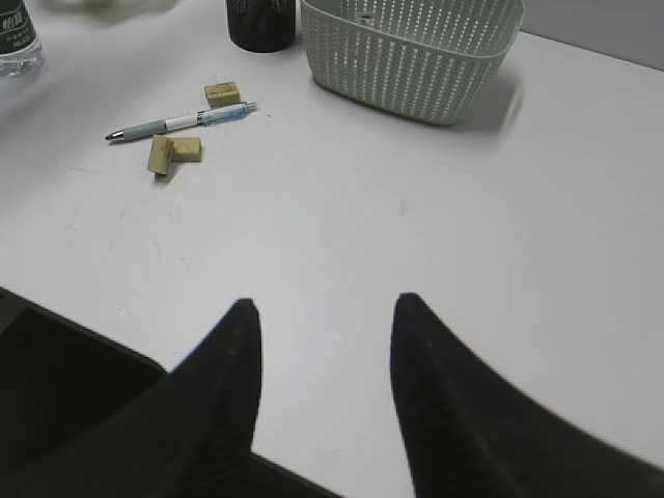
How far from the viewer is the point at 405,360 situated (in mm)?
107

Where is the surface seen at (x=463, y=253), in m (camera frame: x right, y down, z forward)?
(0.107, 0.020, 0.421)

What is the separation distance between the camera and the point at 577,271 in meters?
0.417

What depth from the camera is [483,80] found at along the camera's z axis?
0.468 meters

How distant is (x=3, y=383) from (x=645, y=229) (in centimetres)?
118.8

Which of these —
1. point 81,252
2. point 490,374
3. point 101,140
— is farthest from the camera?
point 101,140

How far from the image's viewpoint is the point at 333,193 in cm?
45.4

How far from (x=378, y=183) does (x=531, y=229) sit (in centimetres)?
13.9

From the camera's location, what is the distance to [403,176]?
1.548ft

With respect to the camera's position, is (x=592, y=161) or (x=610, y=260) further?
(x=592, y=161)

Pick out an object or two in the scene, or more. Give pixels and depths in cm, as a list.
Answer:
- basket [415,53]: 45.5 cm

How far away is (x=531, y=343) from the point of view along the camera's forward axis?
374 mm

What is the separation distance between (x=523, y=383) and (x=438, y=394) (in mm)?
305

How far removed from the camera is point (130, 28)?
0.587 meters

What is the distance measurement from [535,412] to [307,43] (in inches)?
19.31

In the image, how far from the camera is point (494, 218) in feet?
1.466

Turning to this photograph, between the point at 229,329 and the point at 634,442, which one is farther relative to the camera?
the point at 634,442

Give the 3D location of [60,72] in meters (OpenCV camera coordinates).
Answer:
(-0.283, -0.163, 0.531)
